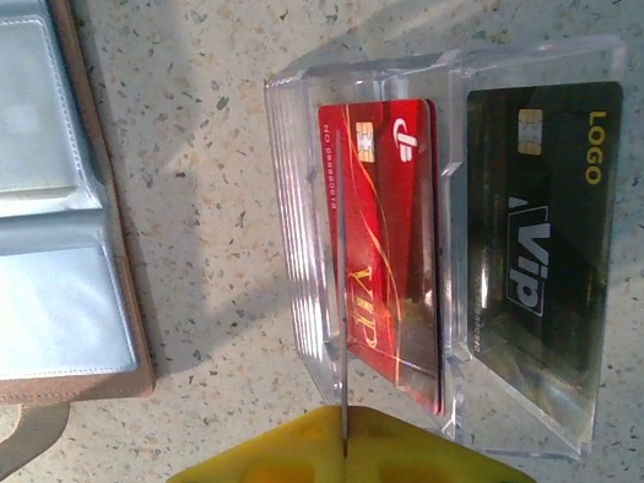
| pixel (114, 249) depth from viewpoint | 17.6cm. |
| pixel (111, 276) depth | 17.5cm. |
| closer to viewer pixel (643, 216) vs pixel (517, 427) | Pixel (643, 216). |
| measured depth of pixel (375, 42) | 15.4cm. |
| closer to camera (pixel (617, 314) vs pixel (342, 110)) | Pixel (342, 110). |
